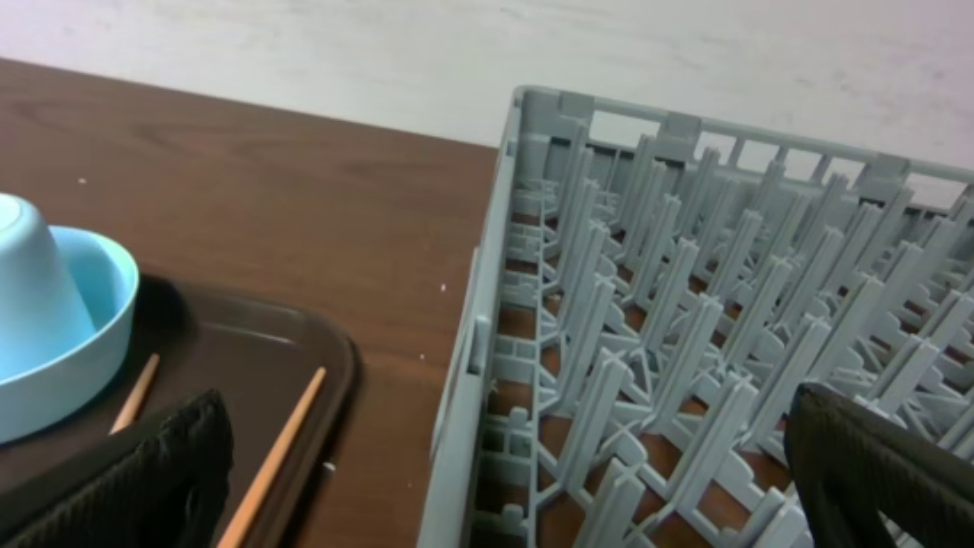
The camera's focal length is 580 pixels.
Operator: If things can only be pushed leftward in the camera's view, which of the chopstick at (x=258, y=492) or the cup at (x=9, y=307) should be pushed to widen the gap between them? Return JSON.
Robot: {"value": "the cup"}
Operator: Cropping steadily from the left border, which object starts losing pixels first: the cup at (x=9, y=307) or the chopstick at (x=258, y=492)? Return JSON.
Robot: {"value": "the cup"}
